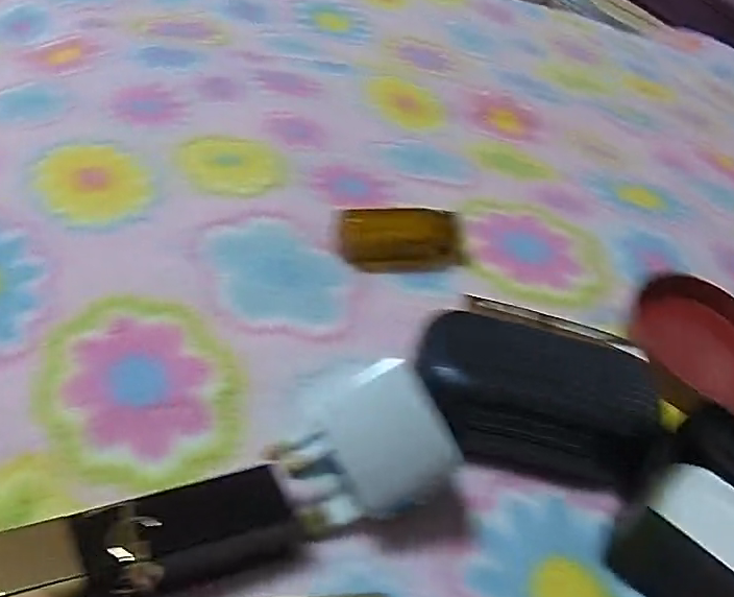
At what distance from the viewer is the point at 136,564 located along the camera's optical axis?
17.3 centimetres

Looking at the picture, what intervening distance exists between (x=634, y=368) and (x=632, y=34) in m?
0.675

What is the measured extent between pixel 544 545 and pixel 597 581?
0.020m

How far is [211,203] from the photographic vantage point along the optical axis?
0.319 meters

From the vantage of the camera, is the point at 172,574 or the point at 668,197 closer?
the point at 172,574

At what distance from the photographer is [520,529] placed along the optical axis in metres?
0.223

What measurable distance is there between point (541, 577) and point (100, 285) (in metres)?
0.179

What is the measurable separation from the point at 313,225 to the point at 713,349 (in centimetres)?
17.7

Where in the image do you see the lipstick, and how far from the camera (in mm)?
[146, 542], 179 mm

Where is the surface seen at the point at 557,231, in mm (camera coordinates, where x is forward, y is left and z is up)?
(356, -89, 33)

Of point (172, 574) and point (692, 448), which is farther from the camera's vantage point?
point (692, 448)

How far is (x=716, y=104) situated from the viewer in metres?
0.638

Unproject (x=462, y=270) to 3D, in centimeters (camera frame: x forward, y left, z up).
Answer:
(32.1, -3.9, 1.2)

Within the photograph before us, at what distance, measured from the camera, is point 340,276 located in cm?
30.1

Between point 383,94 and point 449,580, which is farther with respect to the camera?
point 383,94

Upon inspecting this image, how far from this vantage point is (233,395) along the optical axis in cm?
24.3

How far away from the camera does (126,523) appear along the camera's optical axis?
0.594ft

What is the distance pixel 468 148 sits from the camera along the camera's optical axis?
41.9 centimetres
